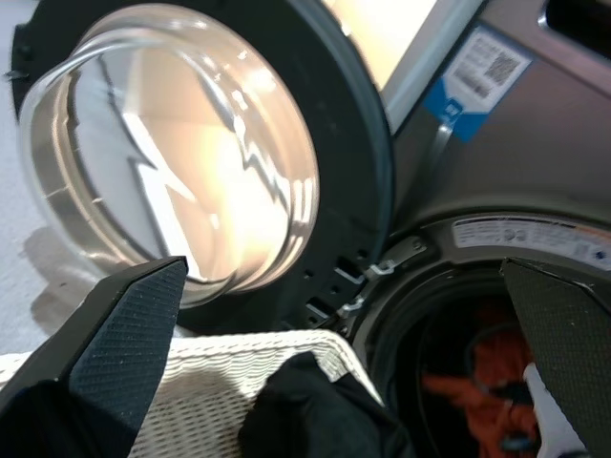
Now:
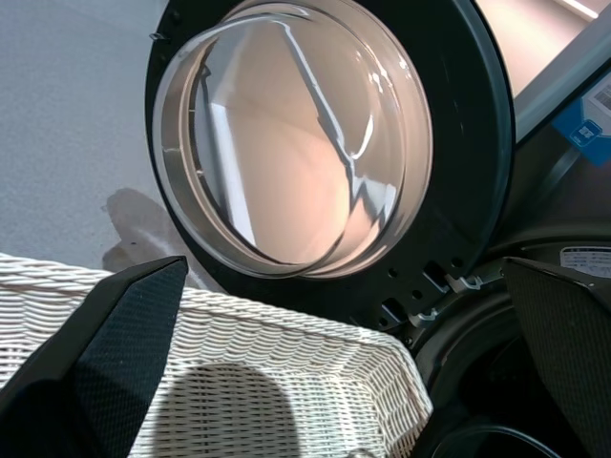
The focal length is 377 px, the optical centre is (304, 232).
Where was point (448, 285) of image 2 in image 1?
[362, 275]
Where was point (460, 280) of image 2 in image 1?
[371, 268]
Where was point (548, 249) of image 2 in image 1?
[443, 225]
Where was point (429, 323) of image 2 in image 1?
[357, 311]
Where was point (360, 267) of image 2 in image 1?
[278, 274]
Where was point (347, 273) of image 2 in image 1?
[268, 281]
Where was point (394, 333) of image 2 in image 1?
[329, 326]
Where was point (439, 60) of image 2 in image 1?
[296, 65]
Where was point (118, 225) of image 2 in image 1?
[43, 269]
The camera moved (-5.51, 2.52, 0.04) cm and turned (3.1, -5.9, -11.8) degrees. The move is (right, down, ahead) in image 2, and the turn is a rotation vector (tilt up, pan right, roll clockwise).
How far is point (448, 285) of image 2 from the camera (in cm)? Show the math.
In image 1: (362, 275)
Lens distortion: small
Corrected for the turn = (362, 275) rotated by (-3.1, 5.9, 11.8) degrees = (390, 312)
Parallax in x = 390 - 448 = -58 px
Pixels from centre = 390 - 304 = 86 px
Depth = (focal length × move right - pixels from centre × move ahead) / parallax = (377 × (-5.51) - 86 × 0.04) / (-58) = (-2077.27 - 3.44) / (-58) = -2080.71 / (-58) = 35.9 cm
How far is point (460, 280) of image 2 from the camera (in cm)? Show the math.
In image 1: (371, 268)
Lens distortion: small
Corrected for the turn = (371, 268) rotated by (-3.1, 5.9, 11.8) degrees = (401, 307)
Parallax in x = 401 - 460 = -59 px
Pixels from centre = 401 - 304 = 97 px
Depth = (focal length × move right - pixels from centre × move ahead) / parallax = (377 × (-5.51) - 97 × 0.04) / (-59) = (-2077.27 - 3.88) / (-59) = -2081.15 / (-59) = 35.3 cm
